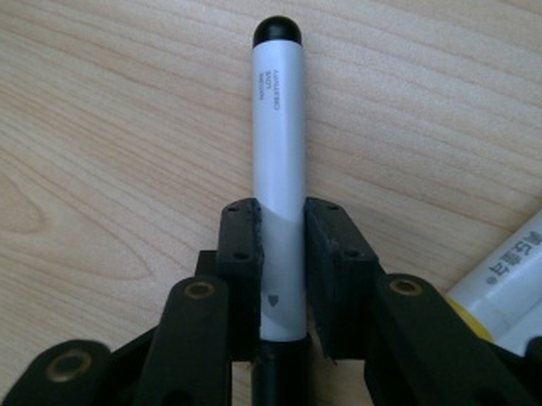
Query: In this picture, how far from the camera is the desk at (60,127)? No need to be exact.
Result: 5 inches
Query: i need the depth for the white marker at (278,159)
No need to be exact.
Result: 3 inches
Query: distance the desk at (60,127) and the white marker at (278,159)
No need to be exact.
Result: 3 inches
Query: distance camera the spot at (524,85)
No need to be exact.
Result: 4 inches
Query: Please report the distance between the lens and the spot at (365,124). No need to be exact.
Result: 5 inches
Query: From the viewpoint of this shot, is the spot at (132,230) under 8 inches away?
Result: yes
